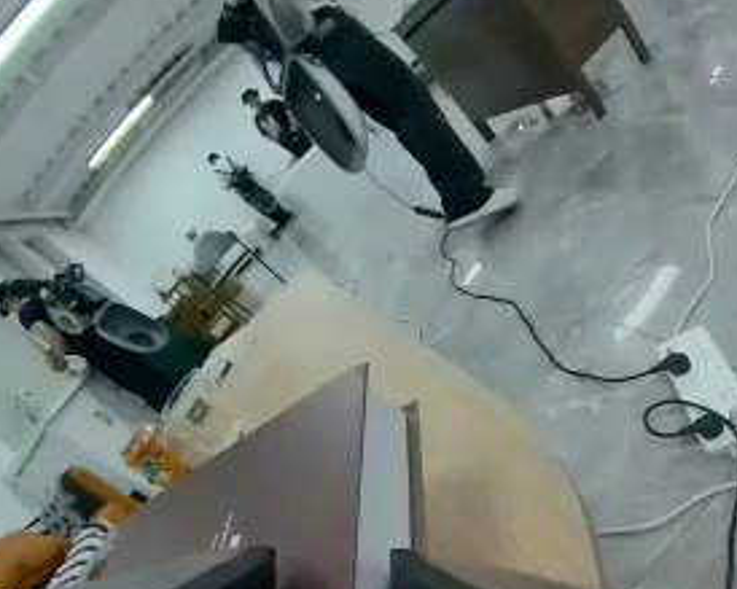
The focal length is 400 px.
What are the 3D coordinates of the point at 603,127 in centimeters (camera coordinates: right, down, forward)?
(86.0, -62.5, 136.9)

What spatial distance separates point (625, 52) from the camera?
171.4 cm

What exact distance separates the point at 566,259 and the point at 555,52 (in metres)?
0.874

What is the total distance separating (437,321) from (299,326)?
0.709 m

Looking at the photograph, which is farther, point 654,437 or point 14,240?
point 14,240

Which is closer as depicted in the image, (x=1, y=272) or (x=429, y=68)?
(x=429, y=68)

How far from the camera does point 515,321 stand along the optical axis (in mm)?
994

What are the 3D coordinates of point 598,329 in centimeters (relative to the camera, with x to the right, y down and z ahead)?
(47.0, 6.2, 77.7)

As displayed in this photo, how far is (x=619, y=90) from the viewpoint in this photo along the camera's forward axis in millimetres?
1492

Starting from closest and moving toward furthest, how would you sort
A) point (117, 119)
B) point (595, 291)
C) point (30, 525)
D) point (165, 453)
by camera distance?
point (165, 453) → point (595, 291) → point (30, 525) → point (117, 119)

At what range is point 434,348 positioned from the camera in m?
1.176

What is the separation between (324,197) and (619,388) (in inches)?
117.87

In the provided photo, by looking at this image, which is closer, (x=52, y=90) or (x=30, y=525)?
(x=30, y=525)

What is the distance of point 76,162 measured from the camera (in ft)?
16.241

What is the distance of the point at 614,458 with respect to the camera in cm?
54.9

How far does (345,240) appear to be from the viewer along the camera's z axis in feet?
10.005

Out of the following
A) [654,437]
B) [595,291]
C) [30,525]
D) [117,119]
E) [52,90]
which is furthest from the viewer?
[117,119]

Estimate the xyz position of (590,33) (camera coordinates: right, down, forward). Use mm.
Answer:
(840, -1002, 1349)

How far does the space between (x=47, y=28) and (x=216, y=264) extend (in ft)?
8.939

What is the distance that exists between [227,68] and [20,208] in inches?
144.79

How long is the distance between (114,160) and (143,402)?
478.7cm

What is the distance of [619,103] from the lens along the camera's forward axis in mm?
1412

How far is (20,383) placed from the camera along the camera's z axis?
2.615 m
